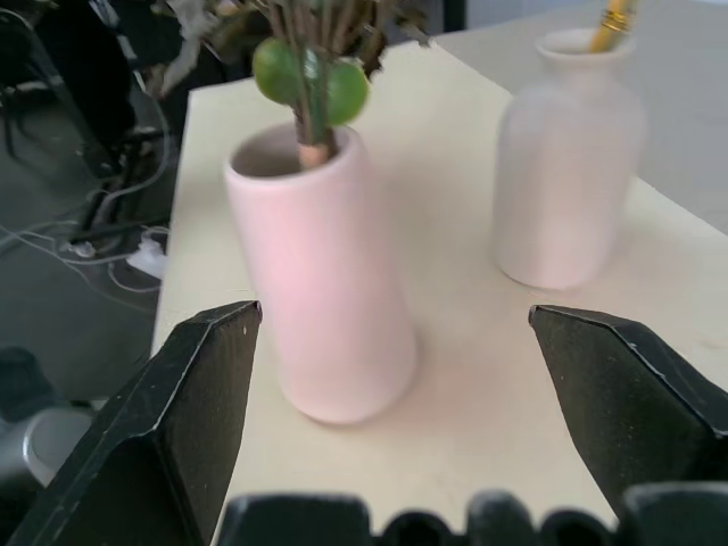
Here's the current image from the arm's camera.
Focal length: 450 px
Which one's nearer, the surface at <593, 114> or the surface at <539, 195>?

Going with the surface at <593, 114>.

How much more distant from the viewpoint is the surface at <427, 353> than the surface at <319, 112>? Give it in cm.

That's about 8.0 centimetres.

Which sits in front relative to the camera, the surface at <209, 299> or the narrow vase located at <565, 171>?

Pretty sure it's the narrow vase located at <565, 171>.

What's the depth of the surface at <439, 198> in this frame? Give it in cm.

37.0 centimetres, roughly.

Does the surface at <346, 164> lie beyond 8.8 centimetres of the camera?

Yes

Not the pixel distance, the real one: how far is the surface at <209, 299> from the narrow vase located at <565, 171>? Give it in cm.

It comes to 24.2 centimetres.

